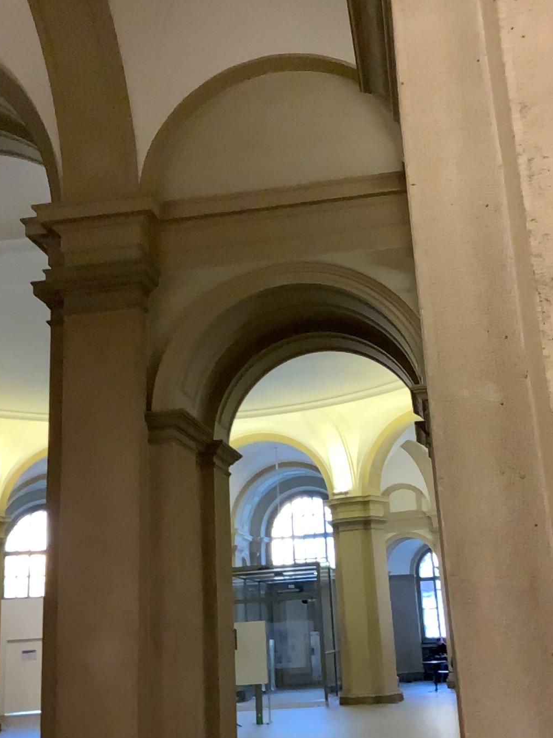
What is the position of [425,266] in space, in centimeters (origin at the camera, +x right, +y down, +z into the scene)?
(28, -20, 166)

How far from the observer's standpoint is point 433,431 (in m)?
1.55

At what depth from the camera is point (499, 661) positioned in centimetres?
144

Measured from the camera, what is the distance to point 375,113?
2116 mm

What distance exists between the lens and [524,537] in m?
1.48

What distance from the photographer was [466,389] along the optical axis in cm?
156

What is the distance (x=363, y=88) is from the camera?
211cm

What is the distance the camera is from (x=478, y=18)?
1.72 metres

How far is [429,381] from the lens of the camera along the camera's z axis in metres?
1.61

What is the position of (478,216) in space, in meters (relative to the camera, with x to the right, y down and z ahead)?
(0.38, -0.29, 1.65)

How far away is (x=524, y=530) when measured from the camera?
1.48 metres
